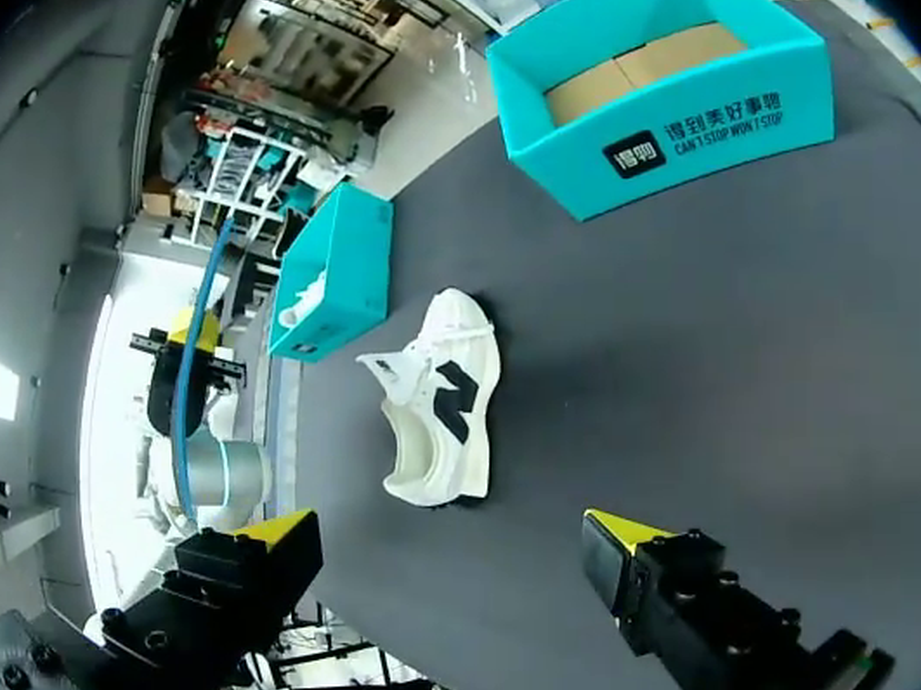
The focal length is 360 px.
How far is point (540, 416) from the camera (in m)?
0.411
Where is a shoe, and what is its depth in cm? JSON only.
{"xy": [437, 382], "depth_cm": 43.2}
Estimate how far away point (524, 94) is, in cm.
39.6
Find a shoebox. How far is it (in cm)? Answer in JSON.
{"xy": [342, 243], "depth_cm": 64.7}
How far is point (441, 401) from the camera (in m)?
0.427
